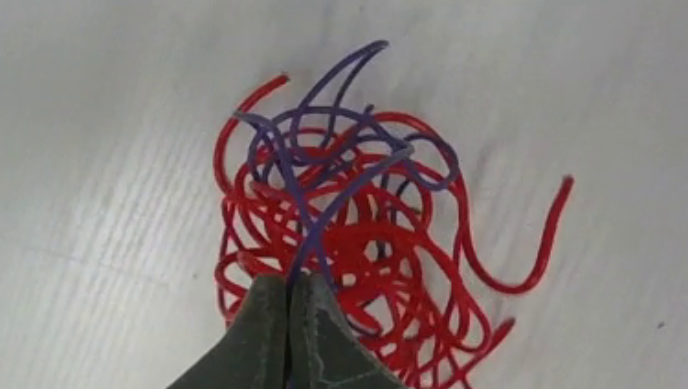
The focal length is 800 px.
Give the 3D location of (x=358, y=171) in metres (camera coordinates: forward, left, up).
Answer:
(0.236, -0.004, 0.007)

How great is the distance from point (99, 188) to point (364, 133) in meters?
0.08

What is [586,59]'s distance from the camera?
0.23 metres

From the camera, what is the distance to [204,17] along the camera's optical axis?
0.23 metres

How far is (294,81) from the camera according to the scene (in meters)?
0.23

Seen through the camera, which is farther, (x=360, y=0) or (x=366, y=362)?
(x=360, y=0)

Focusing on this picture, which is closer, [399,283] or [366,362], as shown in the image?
[366,362]

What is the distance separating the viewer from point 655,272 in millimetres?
241

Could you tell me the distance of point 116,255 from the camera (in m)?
0.24

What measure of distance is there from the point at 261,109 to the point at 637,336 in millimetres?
132

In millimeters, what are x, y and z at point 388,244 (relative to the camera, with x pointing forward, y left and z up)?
(238, -13, -15)

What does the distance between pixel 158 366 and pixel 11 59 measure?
10.6cm

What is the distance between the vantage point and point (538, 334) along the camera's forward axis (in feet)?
0.80

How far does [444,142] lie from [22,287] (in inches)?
5.50

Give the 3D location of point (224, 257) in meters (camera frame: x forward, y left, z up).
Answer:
(0.242, 0.037, -0.019)

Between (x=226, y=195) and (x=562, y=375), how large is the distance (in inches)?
4.58

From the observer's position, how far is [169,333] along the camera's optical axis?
24.8cm

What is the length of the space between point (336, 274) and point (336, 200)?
22 mm

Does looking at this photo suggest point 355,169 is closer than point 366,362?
No

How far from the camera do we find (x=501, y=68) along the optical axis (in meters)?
0.23

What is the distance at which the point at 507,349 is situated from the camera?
0.804ft
